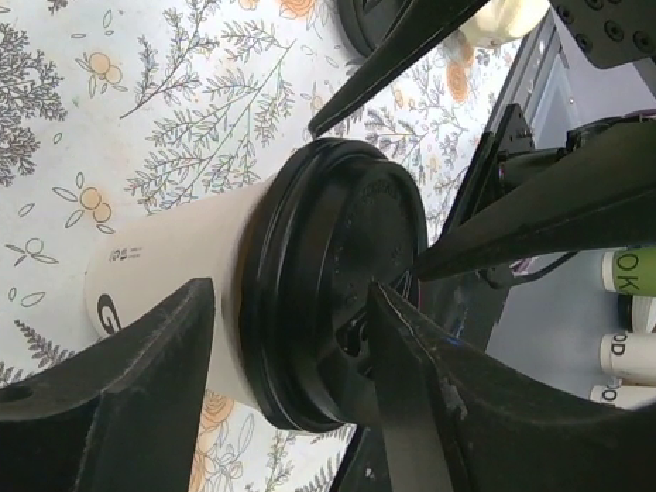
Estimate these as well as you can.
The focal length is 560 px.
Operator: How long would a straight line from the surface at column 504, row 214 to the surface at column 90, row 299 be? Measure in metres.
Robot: Approx. 0.167 metres
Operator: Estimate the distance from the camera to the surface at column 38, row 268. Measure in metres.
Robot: Approx. 0.215 metres
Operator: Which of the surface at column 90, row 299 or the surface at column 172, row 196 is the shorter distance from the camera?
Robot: The surface at column 90, row 299
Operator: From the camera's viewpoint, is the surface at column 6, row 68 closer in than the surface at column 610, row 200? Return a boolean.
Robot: False
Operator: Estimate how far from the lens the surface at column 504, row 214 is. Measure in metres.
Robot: Approx. 0.155 metres
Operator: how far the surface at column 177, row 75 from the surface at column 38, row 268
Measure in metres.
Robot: Approx. 0.117 metres
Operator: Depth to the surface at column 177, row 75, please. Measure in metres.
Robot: Approx. 0.270 metres
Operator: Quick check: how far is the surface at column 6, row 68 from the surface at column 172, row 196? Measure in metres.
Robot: Approx. 0.090 metres
